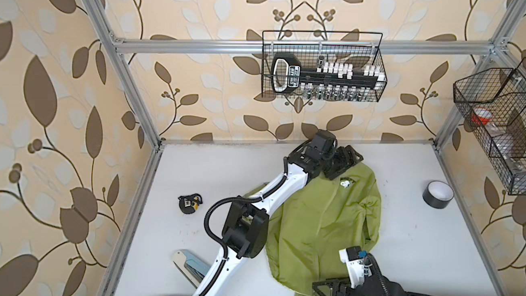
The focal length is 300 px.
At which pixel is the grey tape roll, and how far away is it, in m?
(436, 194), 1.059 m
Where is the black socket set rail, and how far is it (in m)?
(324, 80), 0.860 m
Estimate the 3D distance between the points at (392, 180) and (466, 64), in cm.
45.7
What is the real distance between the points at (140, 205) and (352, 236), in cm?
74.9
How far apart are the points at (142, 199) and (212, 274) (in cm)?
56.8
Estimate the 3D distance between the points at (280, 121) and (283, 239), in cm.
50.2
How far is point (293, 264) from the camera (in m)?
0.877
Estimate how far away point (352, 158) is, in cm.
89.9
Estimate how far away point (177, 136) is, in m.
1.250
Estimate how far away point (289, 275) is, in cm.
84.9
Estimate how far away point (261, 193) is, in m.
0.697
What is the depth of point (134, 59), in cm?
98.9
